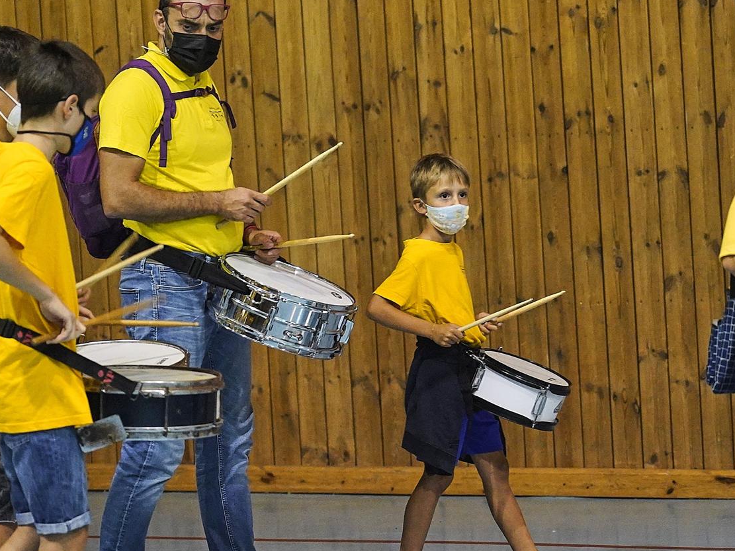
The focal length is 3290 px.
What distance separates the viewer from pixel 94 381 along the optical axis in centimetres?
793

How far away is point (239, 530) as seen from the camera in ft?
33.8

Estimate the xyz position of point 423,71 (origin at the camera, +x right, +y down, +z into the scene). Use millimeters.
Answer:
(275, -998, 16056)

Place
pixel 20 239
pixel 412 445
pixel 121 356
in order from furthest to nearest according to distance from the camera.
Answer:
1. pixel 412 445
2. pixel 121 356
3. pixel 20 239

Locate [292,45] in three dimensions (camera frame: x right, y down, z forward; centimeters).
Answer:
(-38, -115, 1649)

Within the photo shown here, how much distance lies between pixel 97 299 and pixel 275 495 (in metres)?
1.49

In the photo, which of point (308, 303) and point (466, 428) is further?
point (466, 428)

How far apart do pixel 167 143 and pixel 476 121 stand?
6.08 m

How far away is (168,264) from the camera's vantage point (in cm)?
978

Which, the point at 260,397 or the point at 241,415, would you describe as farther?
the point at 260,397

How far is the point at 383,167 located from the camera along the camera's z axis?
1623cm

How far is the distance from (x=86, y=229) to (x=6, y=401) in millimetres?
2654

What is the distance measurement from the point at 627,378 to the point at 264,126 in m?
2.39

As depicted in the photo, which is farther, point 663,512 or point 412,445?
point 663,512

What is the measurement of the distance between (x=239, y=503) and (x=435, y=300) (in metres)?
1.19

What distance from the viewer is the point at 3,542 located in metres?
8.48

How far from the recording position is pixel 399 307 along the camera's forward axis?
11.1 meters

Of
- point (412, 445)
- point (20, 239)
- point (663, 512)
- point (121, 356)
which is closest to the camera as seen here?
point (20, 239)

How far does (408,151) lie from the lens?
53.0 ft

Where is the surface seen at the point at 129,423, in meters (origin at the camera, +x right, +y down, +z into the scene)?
(-0.57, 0.36, 7.93)

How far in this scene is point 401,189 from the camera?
16.2 meters

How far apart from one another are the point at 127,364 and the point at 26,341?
1.27m

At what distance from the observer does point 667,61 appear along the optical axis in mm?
15210
